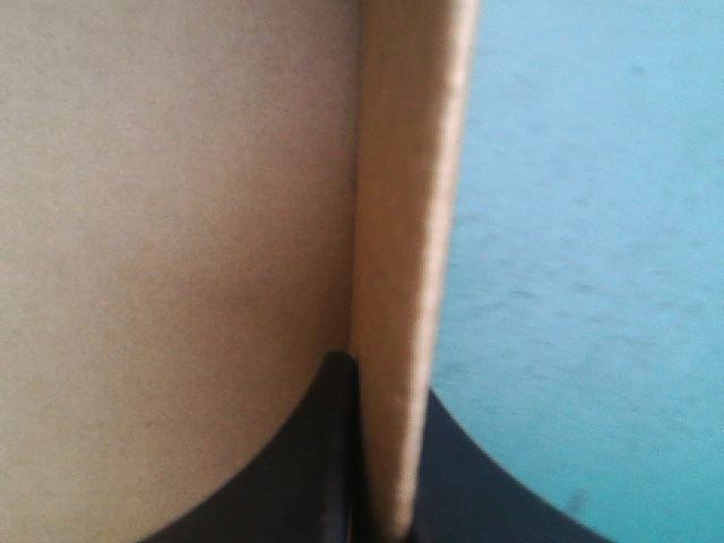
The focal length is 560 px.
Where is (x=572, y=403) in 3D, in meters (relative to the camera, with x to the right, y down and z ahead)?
(0.071, 0.053, 0.188)

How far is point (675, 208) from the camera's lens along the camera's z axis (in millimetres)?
183

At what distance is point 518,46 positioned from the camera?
0.17 meters

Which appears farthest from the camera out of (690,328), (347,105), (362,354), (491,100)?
(690,328)

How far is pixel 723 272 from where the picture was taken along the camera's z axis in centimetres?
18.8

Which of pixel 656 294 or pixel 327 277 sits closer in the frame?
pixel 327 277

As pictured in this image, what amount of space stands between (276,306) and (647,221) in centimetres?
12.3

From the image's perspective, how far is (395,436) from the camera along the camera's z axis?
74mm

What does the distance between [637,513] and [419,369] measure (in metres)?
0.17

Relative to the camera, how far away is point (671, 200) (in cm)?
18.2

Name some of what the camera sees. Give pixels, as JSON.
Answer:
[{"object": "wall", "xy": [403, 259]}]

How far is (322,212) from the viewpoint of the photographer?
14.1cm

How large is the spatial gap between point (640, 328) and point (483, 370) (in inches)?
2.17

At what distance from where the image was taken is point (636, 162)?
17.9 cm

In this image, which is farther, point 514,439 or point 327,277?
point 514,439

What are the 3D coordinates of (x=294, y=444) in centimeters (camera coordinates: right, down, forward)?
(-1.0, 2.9, 8.2)

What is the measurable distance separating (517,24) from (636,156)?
0.185 feet

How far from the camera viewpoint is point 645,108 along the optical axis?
0.18 metres
